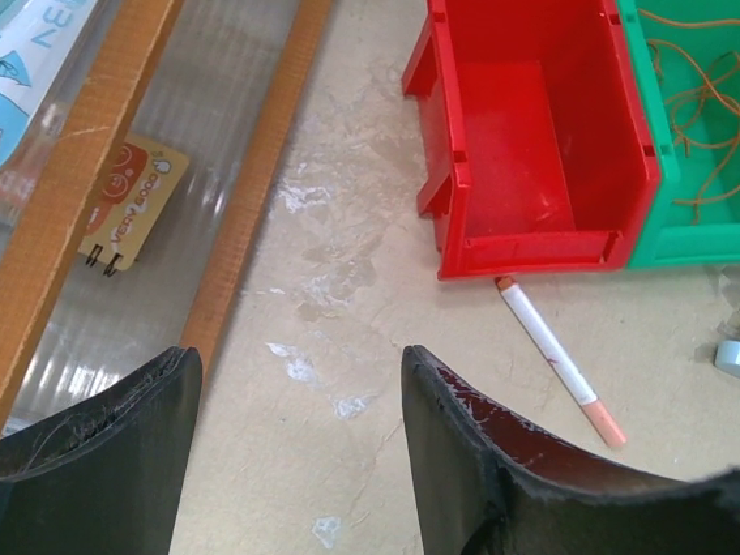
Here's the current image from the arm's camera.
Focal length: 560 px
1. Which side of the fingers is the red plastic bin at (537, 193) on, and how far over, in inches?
6in to the right
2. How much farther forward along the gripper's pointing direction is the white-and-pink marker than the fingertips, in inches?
6in
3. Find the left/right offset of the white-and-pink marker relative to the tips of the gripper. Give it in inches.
5in to the right
